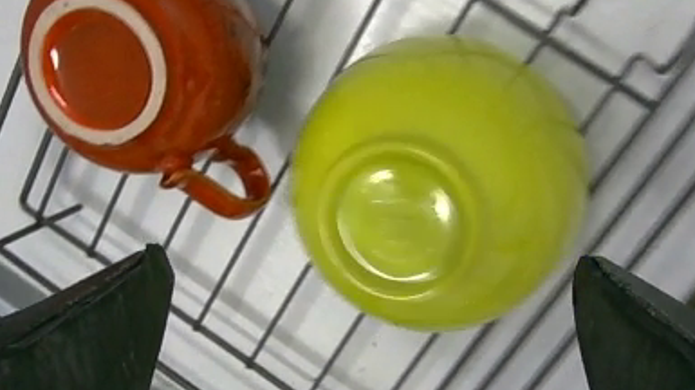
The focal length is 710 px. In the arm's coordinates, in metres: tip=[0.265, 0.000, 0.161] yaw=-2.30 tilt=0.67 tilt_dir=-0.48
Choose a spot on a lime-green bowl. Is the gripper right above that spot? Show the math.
Lime-green bowl: at (443, 168)
Going straight down, the gripper lands at: (423, 192)
Offset right in the image ≈ 0.006 m
Offset up in the image ≈ 0.008 m
Image right, in the arm's axes = (cos(yaw), sin(yaw)) = (cos(-2.30), sin(-2.30)) = (-0.666, -0.746)
Image up, in the arm's axes = (-sin(yaw), cos(yaw)) = (0.746, -0.666)
Move = offset right × image right + offset up × image up = 0.006 × (-0.666, -0.746) + 0.008 × (0.746, -0.666) = (0.002, -0.010) m
New position = tip + move = (0.265, 0.000) + (0.002, -0.010) = (0.267, -0.010) m
Length of the move = √(0.002² + (-0.010)²) = 0.010 m
Lined up (within 0.02 m)? 0.010 < 0.02, so yes
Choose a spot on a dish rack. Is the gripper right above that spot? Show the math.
Dish rack: at (647, 102)
Going straight down, the gripper lands at: (423, 192)
Offset right in the image ≈ 0.073 m
Offset up in the image ≈ 0.021 m
Image right, in the arm's axes = (cos(yaw), sin(yaw)) = (cos(-2.30), sin(-2.30)) = (-0.666, -0.746)
Image up, in the arm's axes = (-sin(yaw), cos(yaw)) = (0.746, -0.666)
Move = offset right × image right + offset up × image up = 0.073 × (-0.666, -0.746) + 0.021 × (0.746, -0.666) = (-0.033, -0.068) m
New position = tip + move = (0.265, 0.000) + (-0.033, -0.068) = (0.232, -0.068) m
Length of the move = √((-0.033)² + (-0.068)²) = 0.076 m
Lined up (within 0.02 m)? 0.076 ≥ 0.02, so no
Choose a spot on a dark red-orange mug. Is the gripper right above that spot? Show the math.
Dark red-orange mug: at (141, 51)
Going straight down, the gripper lands at: (423, 192)
Offset right in the image ≈ -0.091 m
Offset up in the image ≈ 0.041 m
Image right, in the arm's axes = (cos(yaw), sin(yaw)) = (cos(-2.30), sin(-2.30)) = (-0.666, -0.746)
Image up, in the arm's axes = (-sin(yaw), cos(yaw)) = (0.746, -0.666)
Move = offset right × image right + offset up × image up = -0.091 × (-0.666, -0.746) + 0.041 × (0.746, -0.666) = (0.091, 0.041) m
New position = tip + move = (0.265, 0.000) + (0.091, 0.041) = (0.356, 0.041) m
Length of the move = √(0.091² + 0.041²) = 0.100 m
Lined up (within 0.02 m)? 0.100 ≥ 0.02, so no
